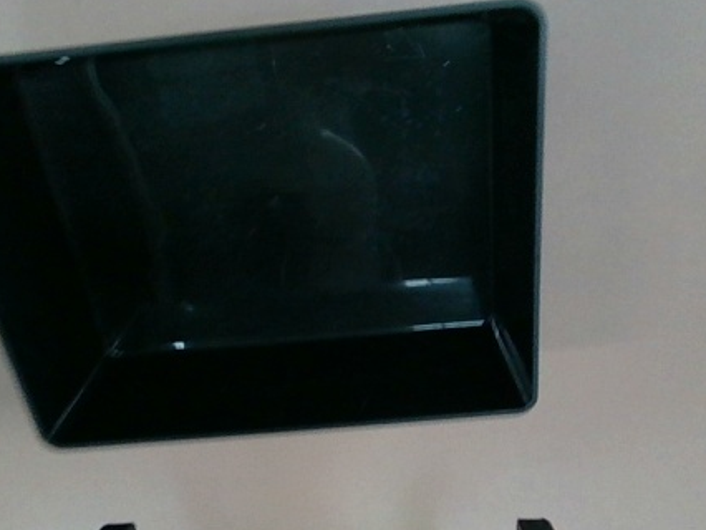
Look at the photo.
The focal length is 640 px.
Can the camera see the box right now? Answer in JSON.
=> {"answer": true}
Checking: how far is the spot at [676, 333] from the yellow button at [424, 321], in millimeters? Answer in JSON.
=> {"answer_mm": null}
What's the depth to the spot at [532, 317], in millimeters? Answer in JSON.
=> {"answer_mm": 382}
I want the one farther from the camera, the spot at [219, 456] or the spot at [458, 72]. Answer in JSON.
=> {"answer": "spot at [219, 456]"}
